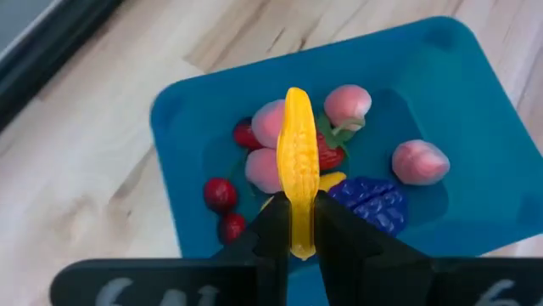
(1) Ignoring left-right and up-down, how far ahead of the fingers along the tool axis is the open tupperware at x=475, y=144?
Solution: 2.7 in in the pointing direction.
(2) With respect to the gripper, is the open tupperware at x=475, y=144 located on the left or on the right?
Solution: From what I can see, right.
